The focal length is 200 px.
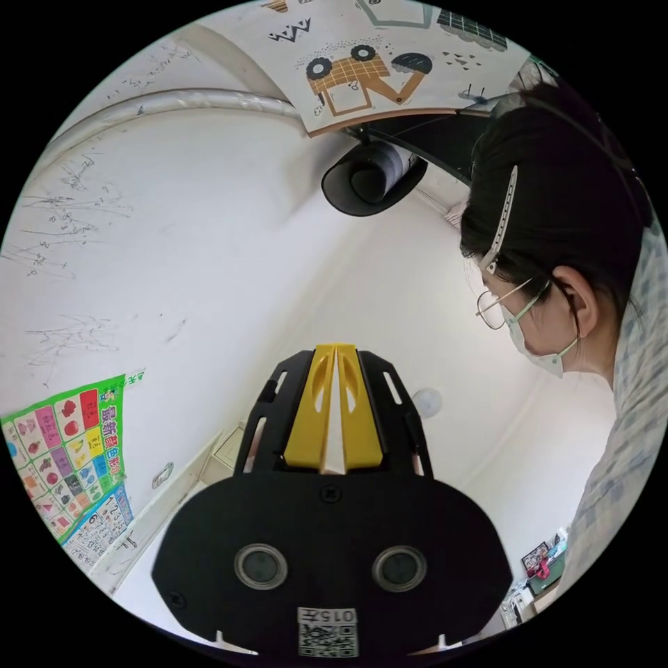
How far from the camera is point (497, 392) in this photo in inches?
88.62

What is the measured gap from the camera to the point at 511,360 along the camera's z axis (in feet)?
7.289

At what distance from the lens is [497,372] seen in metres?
2.248
